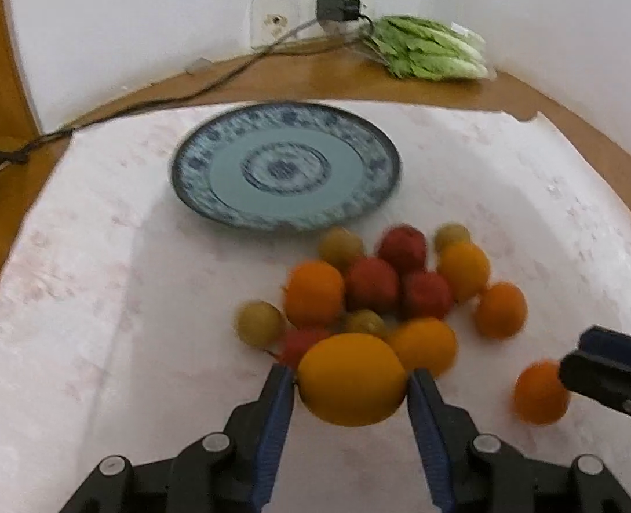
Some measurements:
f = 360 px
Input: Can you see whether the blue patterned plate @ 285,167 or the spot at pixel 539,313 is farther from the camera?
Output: The blue patterned plate @ 285,167.
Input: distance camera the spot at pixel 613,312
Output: Approximately 20.5 centimetres.
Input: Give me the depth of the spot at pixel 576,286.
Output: The depth is 22.0 centimetres.
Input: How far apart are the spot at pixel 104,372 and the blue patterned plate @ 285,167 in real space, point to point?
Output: Around 19.5 centimetres.
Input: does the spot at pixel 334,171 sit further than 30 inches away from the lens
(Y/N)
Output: N.
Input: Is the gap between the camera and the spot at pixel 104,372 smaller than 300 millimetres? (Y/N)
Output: Y.
